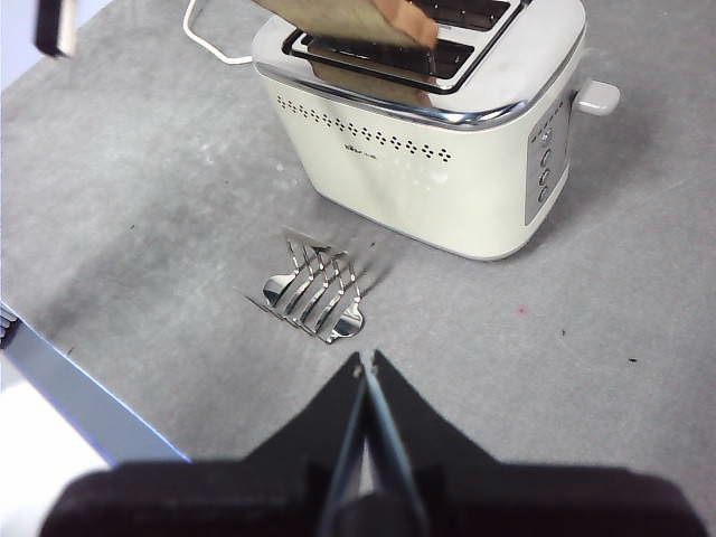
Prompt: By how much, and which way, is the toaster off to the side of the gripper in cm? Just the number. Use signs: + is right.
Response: 5.0

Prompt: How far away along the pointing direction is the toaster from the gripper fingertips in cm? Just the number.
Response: 24.6

